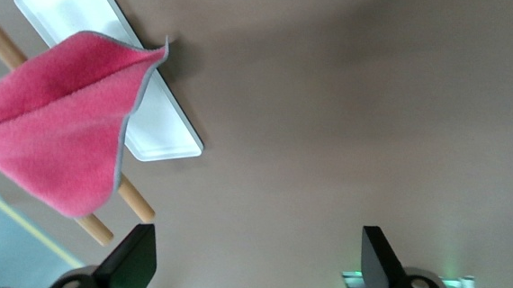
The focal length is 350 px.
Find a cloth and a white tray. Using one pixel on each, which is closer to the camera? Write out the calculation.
Cloth: at (62, 107), depth ≈ 27.7 cm
White tray: at (67, 5), depth ≈ 34.9 cm
Depths: 27.7 < 34.9
Closer to the camera: cloth
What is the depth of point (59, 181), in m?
0.313
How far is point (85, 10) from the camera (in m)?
0.348
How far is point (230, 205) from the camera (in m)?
0.503
